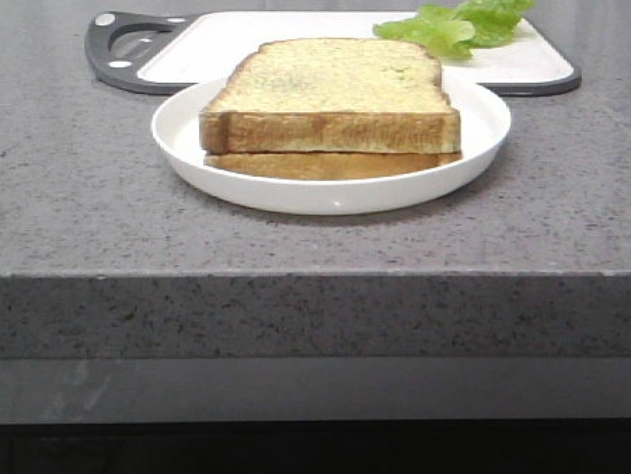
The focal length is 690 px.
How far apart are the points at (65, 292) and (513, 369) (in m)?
0.19
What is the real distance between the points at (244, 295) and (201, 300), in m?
0.02
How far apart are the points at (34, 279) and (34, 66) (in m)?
0.72
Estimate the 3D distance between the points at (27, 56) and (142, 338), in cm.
74.1
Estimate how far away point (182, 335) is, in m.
0.27
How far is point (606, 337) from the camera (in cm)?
27.0
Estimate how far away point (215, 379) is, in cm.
30.1
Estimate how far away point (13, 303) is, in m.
0.26
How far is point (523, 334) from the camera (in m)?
0.27
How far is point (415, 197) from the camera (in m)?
0.29
